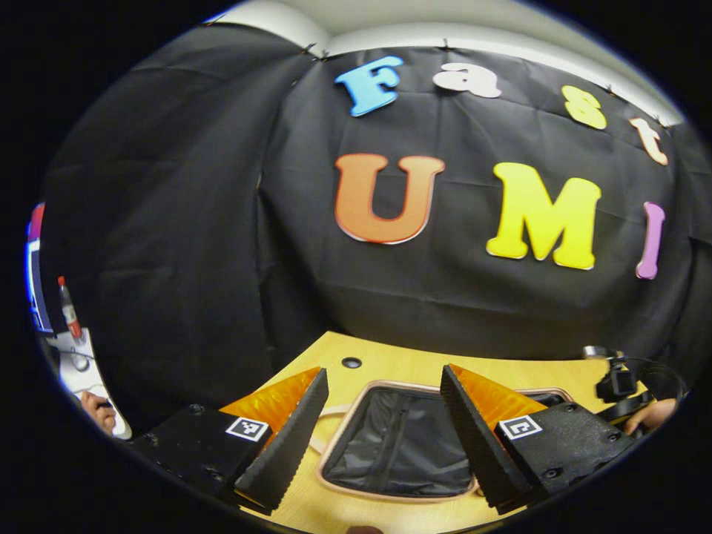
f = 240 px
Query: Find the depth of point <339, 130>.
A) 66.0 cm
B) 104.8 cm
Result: A
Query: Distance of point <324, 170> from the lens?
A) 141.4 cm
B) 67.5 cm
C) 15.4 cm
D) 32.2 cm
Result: B
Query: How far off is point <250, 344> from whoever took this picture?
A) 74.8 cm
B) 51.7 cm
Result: A
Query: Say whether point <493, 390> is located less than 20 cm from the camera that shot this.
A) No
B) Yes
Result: B
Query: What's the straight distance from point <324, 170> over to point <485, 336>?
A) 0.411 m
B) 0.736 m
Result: B
